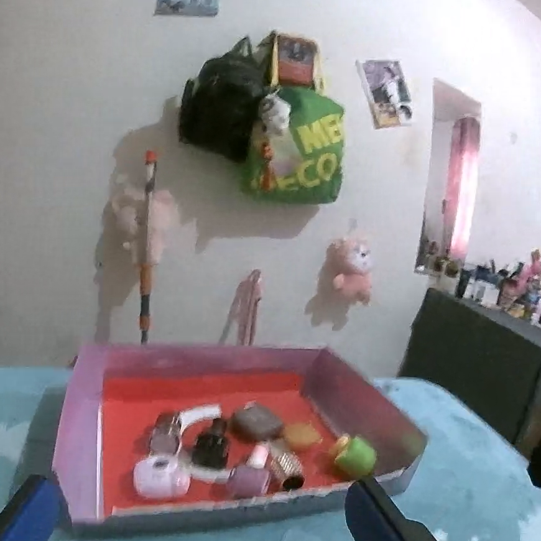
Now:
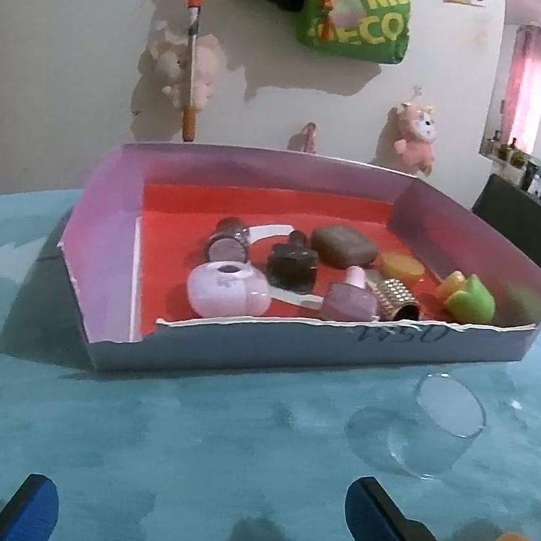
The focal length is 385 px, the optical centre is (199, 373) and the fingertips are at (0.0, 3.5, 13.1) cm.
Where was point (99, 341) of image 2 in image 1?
[78, 519]
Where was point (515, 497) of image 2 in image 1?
out of view
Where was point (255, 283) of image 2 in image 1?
[178, 475]
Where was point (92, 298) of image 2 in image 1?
[71, 486]
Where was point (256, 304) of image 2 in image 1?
[179, 488]
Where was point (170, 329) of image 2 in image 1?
[120, 517]
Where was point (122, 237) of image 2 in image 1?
[89, 427]
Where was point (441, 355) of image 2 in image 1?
[317, 508]
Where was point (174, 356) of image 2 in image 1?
[124, 528]
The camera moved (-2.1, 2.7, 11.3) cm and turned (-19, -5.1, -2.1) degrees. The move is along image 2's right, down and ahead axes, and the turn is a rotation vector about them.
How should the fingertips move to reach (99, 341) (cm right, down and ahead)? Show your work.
Same point in image 1: (78, 519)
Lens distortion: too large to triangulate
Depth by eye ≈ 17.0 cm
Right of the camera = (x - centre x) * depth / focal length = (99 - 199) * 17.0 / 385 = -4.4 cm
Down from the camera = (y - centre y) * depth / focal length = (341 - 373) * 17.0 / 385 = -1.4 cm
From the fingertips = (right, down, depth) - fingertips = (-4.4, -1.4, 17.0) - (0.0, 3.5, 13.1) = (-4.4, -4.9, 3.9) cm
Would the fingertips close on that exact spot? no
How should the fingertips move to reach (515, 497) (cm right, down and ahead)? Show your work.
Same point in image 1: out of view, so can't triangulate
Depth by eye ≈ 14.1 cm
Right of the camera ≈ 16.5 cm
Down from the camera ≈ 6.4 cm
From the fingertips = (right, down, depth) - fingertips = (16.5, 6.4, 14.1) - (0.0, 3.5, 13.1) = (16.5, 2.9, 1.0) cm
Would the fingertips close on that exact spot? no
